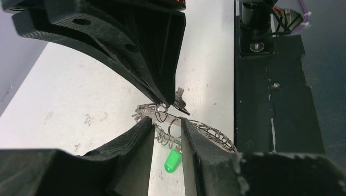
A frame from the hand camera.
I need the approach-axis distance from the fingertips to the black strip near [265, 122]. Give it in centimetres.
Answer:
Approx. 9.3 cm.
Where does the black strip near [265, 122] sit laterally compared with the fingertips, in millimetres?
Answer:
Right: 176 mm.
